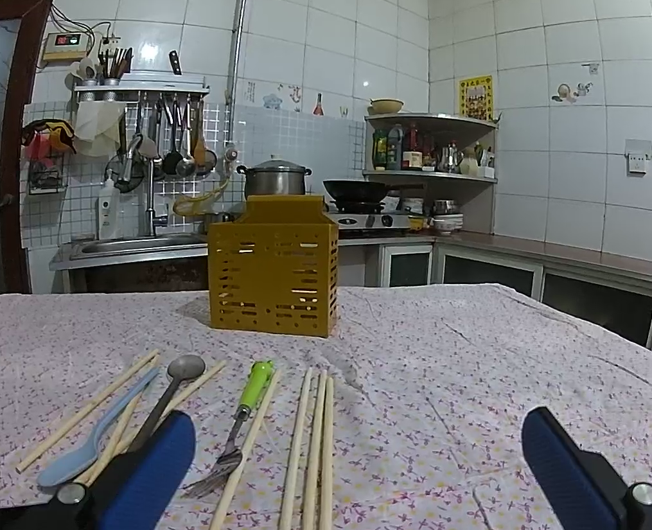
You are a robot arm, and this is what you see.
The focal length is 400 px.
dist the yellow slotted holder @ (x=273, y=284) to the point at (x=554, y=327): 14.7 inches
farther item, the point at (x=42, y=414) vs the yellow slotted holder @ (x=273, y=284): the yellow slotted holder @ (x=273, y=284)
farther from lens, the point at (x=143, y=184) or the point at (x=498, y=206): the point at (x=498, y=206)
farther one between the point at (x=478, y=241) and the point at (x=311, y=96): the point at (x=311, y=96)
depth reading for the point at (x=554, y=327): 18.4 inches
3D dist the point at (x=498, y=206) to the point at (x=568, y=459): 87.7 inches
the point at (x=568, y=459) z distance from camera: 2.8 inches
